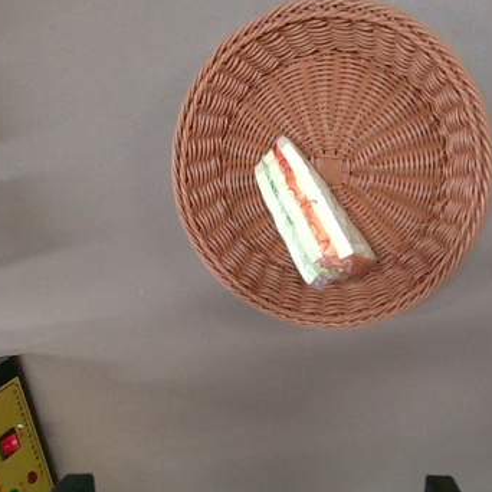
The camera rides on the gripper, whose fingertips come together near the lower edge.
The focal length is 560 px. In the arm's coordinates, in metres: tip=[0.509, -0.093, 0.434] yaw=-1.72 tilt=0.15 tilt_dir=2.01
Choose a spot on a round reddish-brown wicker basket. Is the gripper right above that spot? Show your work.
Round reddish-brown wicker basket: pixel (345, 75)
Spot straight below the gripper: (336, 273)
Offset right in the image ~ 0.002 m
Offset up in the image ~ 0.169 m
Image right, in the arm's axes = (cos(yaw), sin(yaw)) = (cos(-1.72), sin(-1.72)) = (-0.149, -0.989)
Image up, in the arm's axes = (-sin(yaw), cos(yaw)) = (0.989, -0.149)
Move = offset right * image right + offset up * image up = 0.002 * (-0.149, -0.989) + 0.169 * (0.989, -0.149) = (0.167, -0.027) m
Target = tip + move = (0.509, -0.093) + (0.167, -0.027) = (0.676, -0.120) m
Length of the move = sqrt(0.167**2 + (-0.027)**2) = 0.169 m
Lined up (within 0.02 m)? 0.169 >= 0.02, so no
